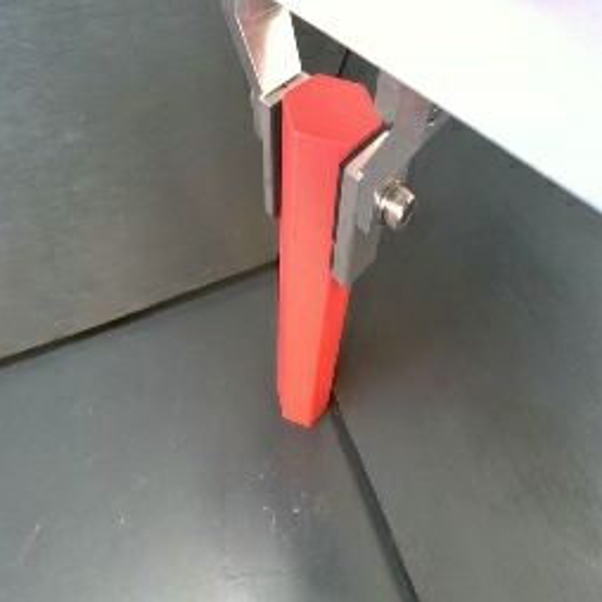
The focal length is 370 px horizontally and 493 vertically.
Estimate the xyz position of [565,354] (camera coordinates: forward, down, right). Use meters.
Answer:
(0.159, 0.017, 0.113)

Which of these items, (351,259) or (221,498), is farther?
(221,498)

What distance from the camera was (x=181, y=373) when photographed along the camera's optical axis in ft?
0.793

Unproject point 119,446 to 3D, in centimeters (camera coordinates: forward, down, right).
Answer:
(21.6, 6.5, -10.8)

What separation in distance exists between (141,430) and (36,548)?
65 millimetres

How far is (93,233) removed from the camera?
24.1 centimetres

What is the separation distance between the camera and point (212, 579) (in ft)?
0.608

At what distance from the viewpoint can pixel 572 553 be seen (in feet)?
0.477

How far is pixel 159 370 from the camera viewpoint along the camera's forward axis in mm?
242

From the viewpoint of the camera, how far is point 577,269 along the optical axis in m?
0.163

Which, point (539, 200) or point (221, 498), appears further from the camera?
point (221, 498)

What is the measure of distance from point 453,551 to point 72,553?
191 mm

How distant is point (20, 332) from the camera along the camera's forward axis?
0.234 metres

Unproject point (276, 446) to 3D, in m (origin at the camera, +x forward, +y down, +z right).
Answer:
(0.220, 0.065, -0.015)

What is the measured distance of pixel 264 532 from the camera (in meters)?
0.197

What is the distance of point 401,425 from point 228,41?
0.219 m

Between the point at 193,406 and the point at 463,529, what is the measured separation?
15.7cm

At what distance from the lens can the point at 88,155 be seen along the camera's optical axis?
0.236 metres

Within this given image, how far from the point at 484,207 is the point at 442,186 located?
0.026m

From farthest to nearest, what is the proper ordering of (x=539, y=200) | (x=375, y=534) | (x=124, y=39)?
(x=124, y=39) > (x=375, y=534) > (x=539, y=200)

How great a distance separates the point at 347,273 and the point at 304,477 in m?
0.113

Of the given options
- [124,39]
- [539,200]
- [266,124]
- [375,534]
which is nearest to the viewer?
[266,124]
